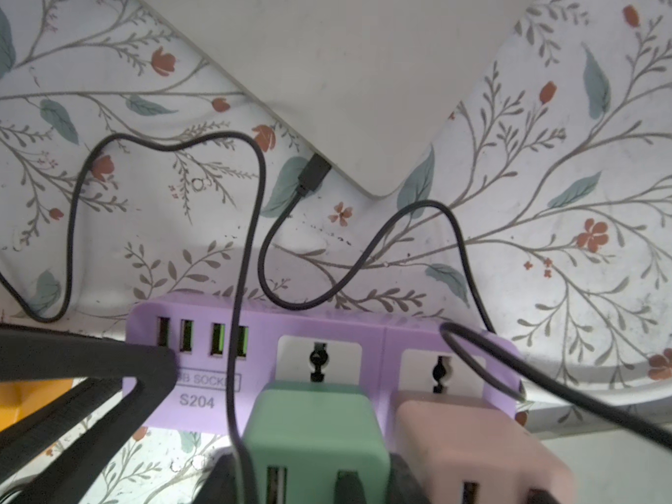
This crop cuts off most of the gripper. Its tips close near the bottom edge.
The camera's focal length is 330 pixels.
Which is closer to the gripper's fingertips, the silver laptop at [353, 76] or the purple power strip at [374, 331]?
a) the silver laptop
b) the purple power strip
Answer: b) the purple power strip
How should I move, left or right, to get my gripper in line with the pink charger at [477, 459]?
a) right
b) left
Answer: a) right
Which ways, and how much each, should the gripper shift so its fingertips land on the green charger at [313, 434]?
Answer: Right 0.000 meters, up 0.015 meters and forward 0.001 meters.
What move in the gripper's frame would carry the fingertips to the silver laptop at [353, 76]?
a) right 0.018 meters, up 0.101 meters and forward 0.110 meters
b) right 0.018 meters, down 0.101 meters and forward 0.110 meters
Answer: a) right 0.018 meters, up 0.101 meters and forward 0.110 meters
